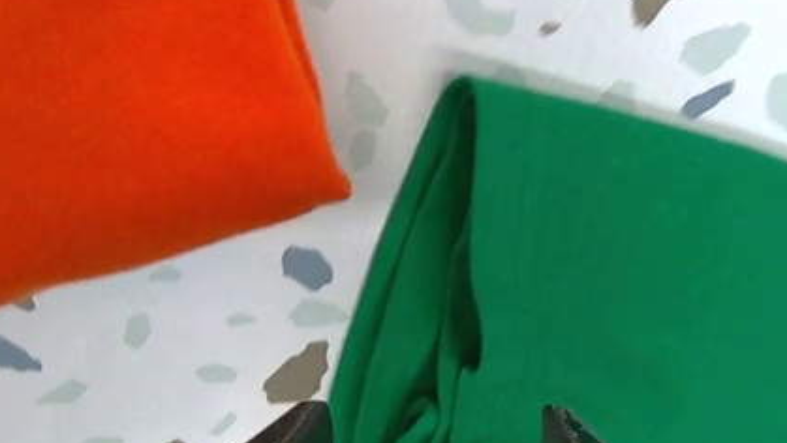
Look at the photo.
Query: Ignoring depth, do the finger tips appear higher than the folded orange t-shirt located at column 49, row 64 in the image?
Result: No.
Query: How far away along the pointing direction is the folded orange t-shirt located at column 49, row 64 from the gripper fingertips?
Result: I'd say 1.6 in.
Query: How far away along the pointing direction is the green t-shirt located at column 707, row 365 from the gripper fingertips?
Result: I'd say 2.8 in.
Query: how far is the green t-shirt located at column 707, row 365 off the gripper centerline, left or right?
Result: Estimate: 3.5 in to the right.
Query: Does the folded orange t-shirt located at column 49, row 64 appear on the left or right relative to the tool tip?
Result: Left.
